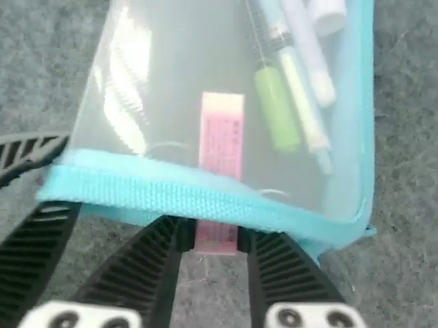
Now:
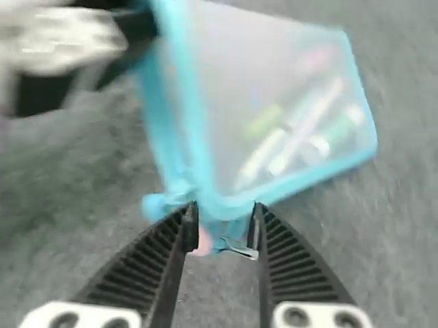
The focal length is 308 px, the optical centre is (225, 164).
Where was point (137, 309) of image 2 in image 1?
on the gripper
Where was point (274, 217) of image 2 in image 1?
on the gripper
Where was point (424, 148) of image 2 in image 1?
out of view
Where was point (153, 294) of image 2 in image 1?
on the gripper
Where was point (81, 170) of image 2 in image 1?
[78, 260]
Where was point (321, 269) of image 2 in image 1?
on the gripper
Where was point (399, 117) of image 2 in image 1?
out of view
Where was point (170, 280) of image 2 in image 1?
on the gripper
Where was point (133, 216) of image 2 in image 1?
hidden
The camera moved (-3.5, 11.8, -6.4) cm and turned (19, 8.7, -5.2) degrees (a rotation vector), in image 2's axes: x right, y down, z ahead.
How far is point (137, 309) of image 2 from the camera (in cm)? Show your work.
Same point in image 1: it moves with the camera, so can't triangulate
Depth by eye ~ 7.8 cm
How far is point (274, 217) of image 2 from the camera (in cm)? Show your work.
Same point in image 1: it moves with the camera, so can't triangulate
Depth by eye ~ 11.8 cm
